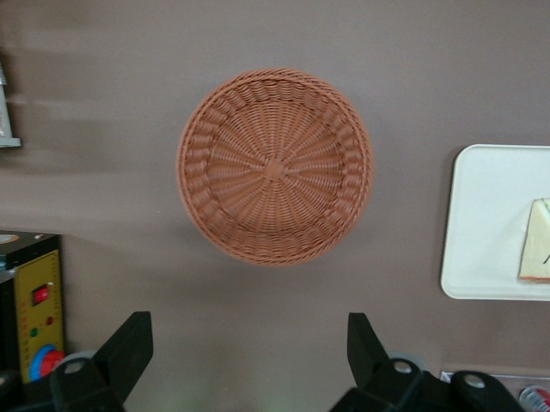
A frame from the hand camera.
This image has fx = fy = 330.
Query: Find the depth of point <434, 233>. A rough figure will do. Don't use digits.
Result: twenty-two inches
Query: Locate any tray with one point. If it isn't there, say "N/A".
Result: <490, 224>
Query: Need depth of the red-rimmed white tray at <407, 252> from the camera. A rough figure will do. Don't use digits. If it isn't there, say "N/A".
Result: N/A
